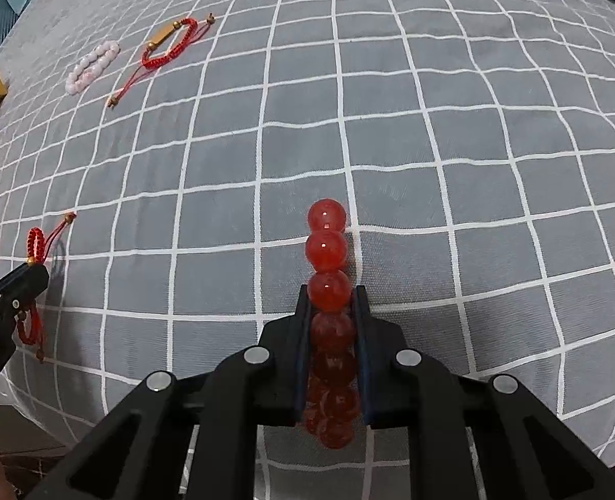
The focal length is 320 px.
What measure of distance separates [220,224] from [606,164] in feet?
0.78

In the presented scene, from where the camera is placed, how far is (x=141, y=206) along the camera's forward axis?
0.17 m

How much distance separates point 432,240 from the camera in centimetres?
14.1

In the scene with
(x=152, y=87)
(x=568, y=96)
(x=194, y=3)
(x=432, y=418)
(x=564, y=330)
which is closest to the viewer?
(x=432, y=418)

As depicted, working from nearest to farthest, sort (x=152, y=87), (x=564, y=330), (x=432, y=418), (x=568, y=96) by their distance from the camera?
(x=432, y=418)
(x=564, y=330)
(x=568, y=96)
(x=152, y=87)

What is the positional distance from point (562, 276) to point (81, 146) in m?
0.34

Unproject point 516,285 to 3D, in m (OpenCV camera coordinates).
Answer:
(0.099, 0.019, 0.127)

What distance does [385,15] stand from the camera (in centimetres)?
19.0

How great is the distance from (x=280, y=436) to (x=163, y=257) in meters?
0.11

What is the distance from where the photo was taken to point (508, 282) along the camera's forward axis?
0.13 meters

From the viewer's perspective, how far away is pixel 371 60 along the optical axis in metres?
0.18

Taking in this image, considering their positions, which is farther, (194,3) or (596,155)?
(194,3)

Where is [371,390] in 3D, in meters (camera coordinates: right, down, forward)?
(0.014, 0.033, 0.067)

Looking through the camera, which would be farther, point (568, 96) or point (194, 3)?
point (194, 3)

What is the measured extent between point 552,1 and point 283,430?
1.336 ft

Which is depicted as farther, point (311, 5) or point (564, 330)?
point (311, 5)

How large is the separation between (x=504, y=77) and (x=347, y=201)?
0.14 m

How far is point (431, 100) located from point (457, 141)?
0.03 metres

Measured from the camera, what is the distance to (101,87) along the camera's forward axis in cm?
22.4

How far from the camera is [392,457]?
0.11 meters

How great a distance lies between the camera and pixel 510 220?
0.446 feet

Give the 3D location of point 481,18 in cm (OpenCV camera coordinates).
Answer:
(13.6, -18.3, 17.2)

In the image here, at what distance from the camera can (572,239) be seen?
0.12 metres
